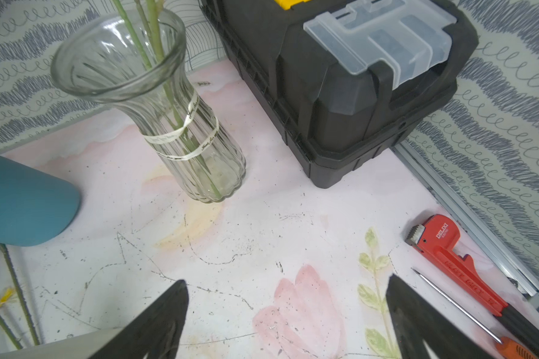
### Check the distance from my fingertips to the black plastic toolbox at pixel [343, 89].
5.9 in

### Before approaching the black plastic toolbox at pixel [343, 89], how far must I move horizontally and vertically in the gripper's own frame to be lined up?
1.9 in to the right and 2.7 in up

